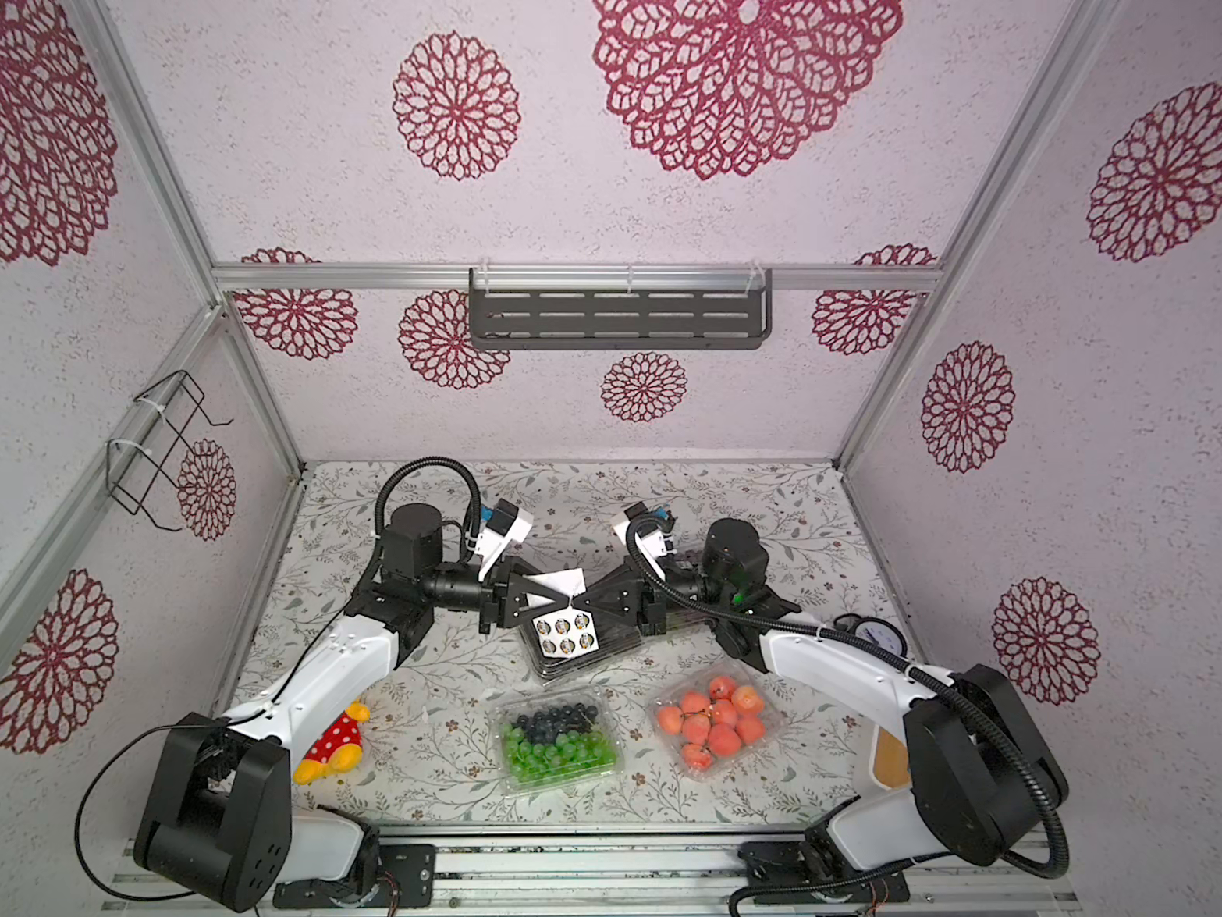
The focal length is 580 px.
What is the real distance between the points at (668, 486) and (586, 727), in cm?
54.5
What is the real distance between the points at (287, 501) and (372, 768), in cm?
63.4
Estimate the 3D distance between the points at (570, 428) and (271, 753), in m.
0.908
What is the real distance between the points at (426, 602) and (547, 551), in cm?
46.6
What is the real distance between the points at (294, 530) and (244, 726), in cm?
74.5
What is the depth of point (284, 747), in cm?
44.6
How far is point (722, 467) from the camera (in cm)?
123.6
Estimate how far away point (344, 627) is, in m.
0.584
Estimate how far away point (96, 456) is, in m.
0.725
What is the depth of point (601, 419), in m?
1.211
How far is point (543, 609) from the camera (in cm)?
69.0
